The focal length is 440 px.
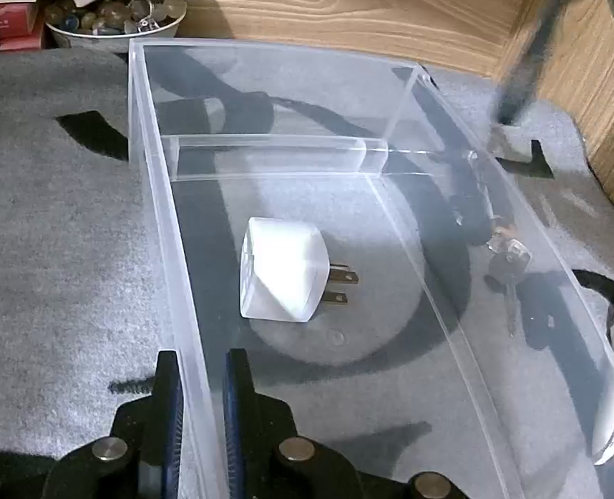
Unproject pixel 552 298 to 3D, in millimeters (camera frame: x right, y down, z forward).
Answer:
(108, 20, 168)

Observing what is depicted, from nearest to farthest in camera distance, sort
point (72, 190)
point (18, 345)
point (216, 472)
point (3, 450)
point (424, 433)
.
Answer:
point (216, 472), point (3, 450), point (18, 345), point (424, 433), point (72, 190)

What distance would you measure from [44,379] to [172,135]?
0.138 meters

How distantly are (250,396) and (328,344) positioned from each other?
102 mm

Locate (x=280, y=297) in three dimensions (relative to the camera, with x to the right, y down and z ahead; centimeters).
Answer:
(-1.0, 1.8, 16.9)

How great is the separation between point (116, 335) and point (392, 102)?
0.197 m

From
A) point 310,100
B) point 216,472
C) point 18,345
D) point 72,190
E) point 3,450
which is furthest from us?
point 310,100

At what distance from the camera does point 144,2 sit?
0.259 m

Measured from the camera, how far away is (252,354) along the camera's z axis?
179 millimetres

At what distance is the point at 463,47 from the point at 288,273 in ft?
1.503

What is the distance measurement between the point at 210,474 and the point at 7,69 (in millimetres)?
267

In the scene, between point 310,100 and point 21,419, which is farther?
point 310,100

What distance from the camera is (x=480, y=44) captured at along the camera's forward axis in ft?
1.589

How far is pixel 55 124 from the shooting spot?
8.89 inches

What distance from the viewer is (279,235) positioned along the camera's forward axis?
6.82 inches

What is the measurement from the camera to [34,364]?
0.144 m

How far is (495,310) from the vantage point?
201 millimetres

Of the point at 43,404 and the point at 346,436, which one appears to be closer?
the point at 43,404

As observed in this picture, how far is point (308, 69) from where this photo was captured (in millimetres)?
215

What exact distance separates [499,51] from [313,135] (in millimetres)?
403

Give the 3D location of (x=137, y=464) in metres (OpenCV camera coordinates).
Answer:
(-0.030, 0.040, 0.070)

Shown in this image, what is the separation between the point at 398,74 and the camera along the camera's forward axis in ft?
0.766
